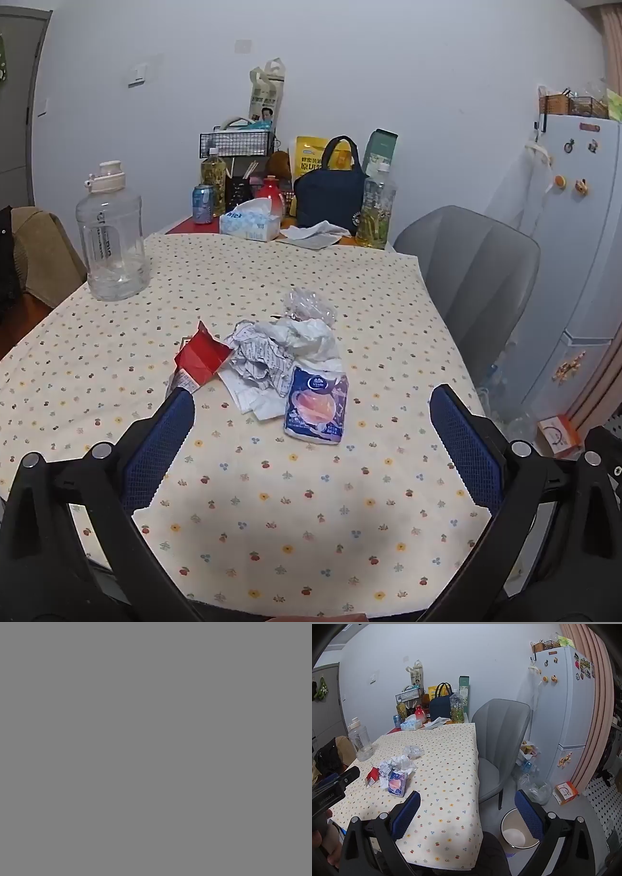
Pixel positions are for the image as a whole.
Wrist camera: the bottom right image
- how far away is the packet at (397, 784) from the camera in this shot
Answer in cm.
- 28.5 centimeters.
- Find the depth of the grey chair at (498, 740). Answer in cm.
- Maybe 79.7 centimeters.
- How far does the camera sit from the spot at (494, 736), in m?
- Close to 0.822 meters.
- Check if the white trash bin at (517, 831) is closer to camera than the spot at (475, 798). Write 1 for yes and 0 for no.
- 0
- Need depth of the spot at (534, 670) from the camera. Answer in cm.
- Depth: 80.3 centimeters.
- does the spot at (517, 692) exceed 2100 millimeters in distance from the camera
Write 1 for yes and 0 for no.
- 0
